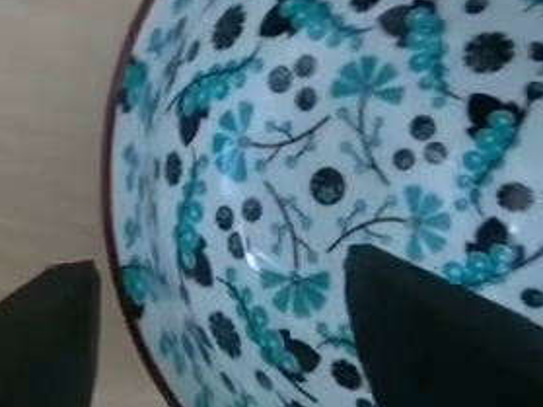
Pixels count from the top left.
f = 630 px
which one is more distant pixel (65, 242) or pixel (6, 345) pixel (65, 242)
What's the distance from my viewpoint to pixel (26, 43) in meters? 0.135
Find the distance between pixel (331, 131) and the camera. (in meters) 0.156
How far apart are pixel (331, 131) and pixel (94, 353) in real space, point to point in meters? 0.083
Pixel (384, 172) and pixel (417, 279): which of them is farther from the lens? pixel (384, 172)
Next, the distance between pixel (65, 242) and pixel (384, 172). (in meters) 0.079
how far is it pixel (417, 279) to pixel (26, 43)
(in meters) 0.098
